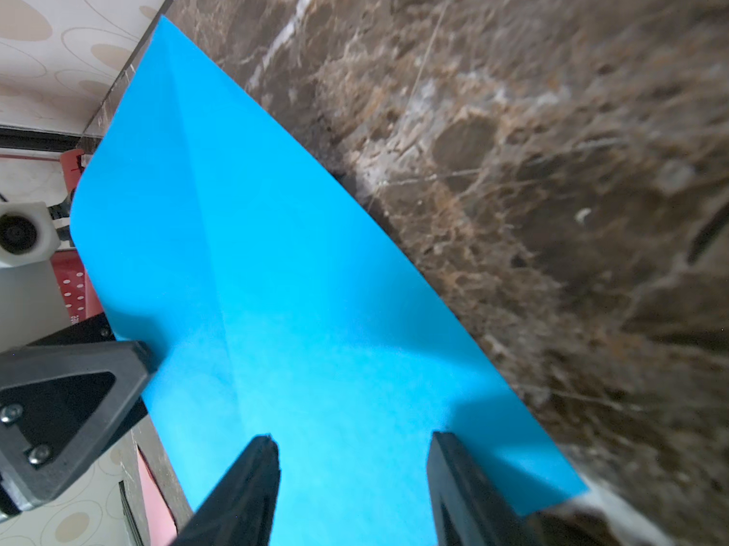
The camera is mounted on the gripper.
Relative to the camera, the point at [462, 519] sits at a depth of 0.08 metres.
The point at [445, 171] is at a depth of 0.09 metres.
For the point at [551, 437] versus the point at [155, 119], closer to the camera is the point at [551, 437].
